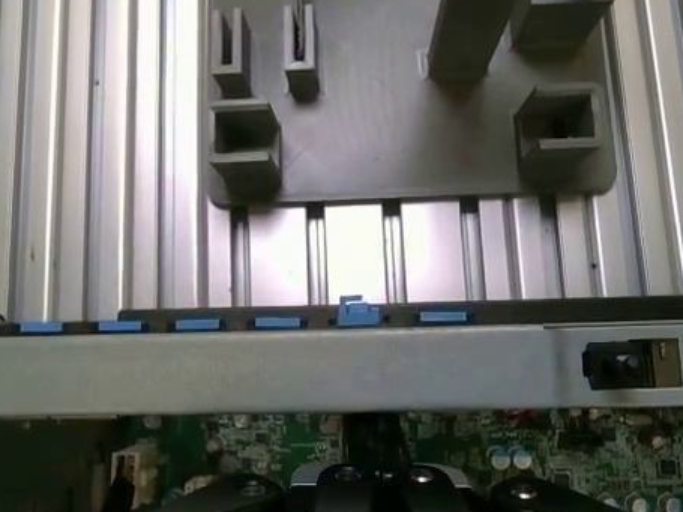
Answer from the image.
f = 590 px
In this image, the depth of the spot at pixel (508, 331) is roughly 4.9 inches.
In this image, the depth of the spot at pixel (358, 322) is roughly 5.9 inches.
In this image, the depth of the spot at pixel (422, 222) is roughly 12.1 inches.
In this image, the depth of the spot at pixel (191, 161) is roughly 12.4 inches.
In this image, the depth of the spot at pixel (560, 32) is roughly 11.7 inches.
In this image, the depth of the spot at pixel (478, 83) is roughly 12.3 inches.
